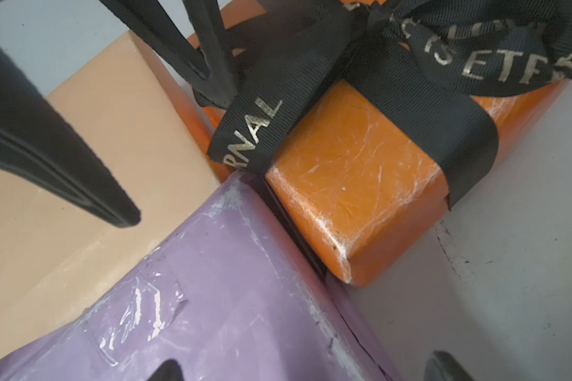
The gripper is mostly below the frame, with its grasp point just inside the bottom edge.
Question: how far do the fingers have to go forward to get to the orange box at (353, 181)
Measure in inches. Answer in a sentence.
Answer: Ignoring sideways offset, the orange box at (353, 181) is ahead of the fingertips along the approach axis by 2.6 inches.

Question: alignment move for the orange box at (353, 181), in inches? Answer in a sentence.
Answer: The gripper is lined up with the orange box at (353, 181) once it moves 1.3 inches to the right and 0.7 inches up.

